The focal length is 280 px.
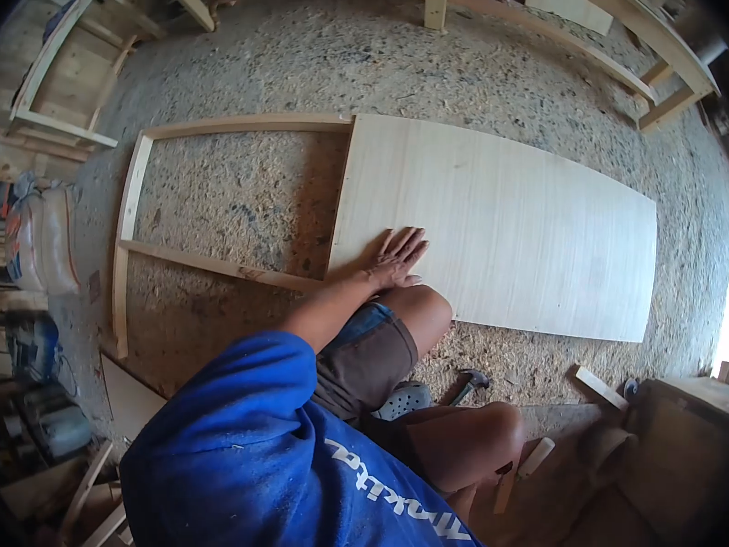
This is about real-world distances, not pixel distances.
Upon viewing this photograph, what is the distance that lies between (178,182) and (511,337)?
1197 mm

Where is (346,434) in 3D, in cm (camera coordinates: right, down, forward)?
(-2.2, 19.8, 30.4)

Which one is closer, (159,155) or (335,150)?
(335,150)

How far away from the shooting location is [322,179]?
743 millimetres

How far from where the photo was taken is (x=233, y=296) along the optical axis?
0.780 metres

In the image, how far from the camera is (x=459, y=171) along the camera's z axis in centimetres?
62.8

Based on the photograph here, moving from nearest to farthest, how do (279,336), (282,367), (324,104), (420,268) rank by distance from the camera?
(282,367) < (279,336) < (420,268) < (324,104)

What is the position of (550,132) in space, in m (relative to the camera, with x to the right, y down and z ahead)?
(0.590, -0.440, 0.661)

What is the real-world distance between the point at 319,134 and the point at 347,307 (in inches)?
21.75

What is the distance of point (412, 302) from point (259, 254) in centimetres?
47.9

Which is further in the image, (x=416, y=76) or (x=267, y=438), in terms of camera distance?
(x=416, y=76)

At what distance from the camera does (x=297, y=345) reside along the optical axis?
0.300m

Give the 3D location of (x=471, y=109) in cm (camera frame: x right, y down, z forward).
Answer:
(31.8, -47.9, 68.5)

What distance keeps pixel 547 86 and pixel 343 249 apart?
900mm

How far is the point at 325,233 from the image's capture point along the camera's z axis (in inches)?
29.18

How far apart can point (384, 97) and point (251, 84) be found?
1.547ft

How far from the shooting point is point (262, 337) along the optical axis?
28.4 centimetres

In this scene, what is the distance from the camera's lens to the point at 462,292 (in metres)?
0.642

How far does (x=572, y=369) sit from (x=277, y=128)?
1.196 meters

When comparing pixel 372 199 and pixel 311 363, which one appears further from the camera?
pixel 372 199

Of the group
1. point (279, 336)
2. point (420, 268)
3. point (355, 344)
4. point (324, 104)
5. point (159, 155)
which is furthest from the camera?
point (159, 155)

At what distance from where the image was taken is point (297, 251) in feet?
2.475

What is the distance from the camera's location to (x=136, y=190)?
2.586ft
